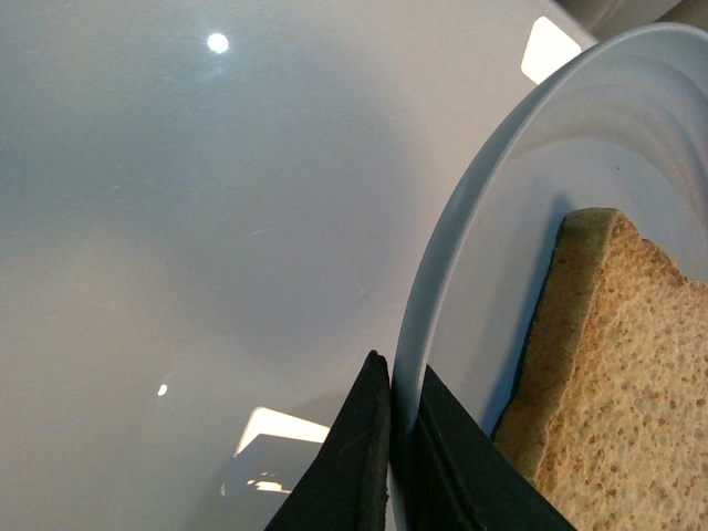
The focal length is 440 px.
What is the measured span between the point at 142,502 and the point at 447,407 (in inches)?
9.45

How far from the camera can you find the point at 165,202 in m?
0.26

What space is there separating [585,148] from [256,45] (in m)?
0.24

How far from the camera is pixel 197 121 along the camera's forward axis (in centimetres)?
28.0

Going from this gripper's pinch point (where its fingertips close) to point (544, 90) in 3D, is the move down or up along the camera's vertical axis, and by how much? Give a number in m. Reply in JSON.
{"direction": "up", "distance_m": 0.061}

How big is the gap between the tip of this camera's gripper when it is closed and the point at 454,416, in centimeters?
2.5

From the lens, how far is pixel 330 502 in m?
0.06

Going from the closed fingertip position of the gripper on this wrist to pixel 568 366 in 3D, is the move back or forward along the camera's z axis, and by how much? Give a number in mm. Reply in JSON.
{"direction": "forward", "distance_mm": 20}

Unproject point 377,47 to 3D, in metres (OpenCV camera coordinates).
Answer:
(0.019, -0.176, 0.344)

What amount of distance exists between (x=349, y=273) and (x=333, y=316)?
0.107 ft

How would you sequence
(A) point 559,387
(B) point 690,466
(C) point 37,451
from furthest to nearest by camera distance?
1. (C) point 37,451
2. (B) point 690,466
3. (A) point 559,387

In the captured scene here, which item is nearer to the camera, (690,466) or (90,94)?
(690,466)

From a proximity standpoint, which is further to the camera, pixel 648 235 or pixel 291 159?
pixel 291 159

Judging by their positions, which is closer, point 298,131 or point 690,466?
point 690,466

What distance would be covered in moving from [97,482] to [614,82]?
0.30 metres

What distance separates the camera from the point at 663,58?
13.2 cm

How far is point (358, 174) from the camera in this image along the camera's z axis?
0.33 metres

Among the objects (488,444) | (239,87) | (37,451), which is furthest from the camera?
(239,87)

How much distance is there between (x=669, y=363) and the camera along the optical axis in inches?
5.77

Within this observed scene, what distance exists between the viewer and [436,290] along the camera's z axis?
8.2 centimetres

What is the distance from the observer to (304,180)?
306mm

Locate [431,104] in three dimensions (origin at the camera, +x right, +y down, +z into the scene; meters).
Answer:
(0.064, -0.137, 0.361)

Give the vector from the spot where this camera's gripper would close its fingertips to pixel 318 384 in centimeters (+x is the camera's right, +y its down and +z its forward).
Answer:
(-3.3, 5.4, 19.3)

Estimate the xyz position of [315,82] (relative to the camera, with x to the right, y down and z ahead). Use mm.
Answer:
(-27, -137, 319)

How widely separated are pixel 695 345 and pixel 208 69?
0.30m

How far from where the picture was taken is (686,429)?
0.15 meters

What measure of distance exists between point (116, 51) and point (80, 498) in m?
0.26
